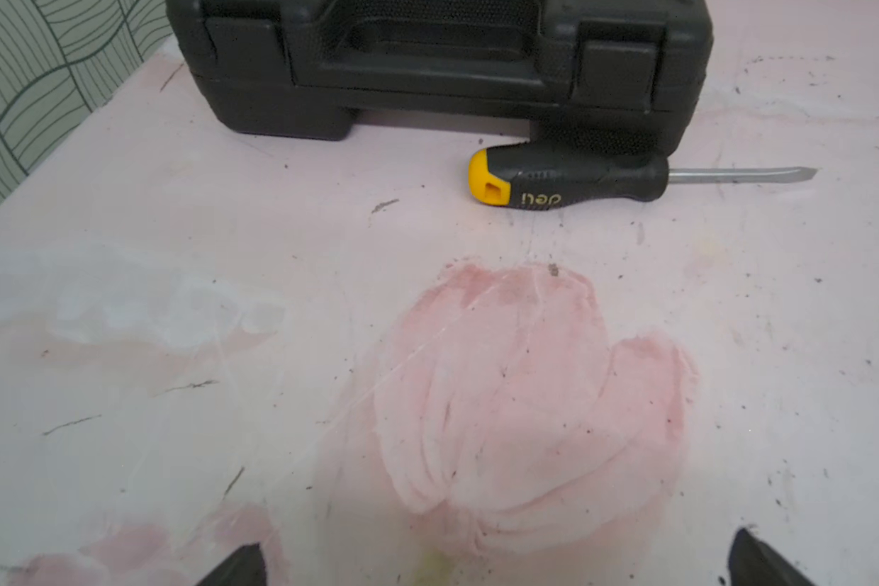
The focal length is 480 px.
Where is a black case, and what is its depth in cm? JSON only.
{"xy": [484, 2], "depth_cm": 20.8}
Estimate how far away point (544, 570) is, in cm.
13.6
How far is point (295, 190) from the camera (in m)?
0.224
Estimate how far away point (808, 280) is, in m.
0.195
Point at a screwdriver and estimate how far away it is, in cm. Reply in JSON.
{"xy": [532, 176], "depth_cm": 19.9}
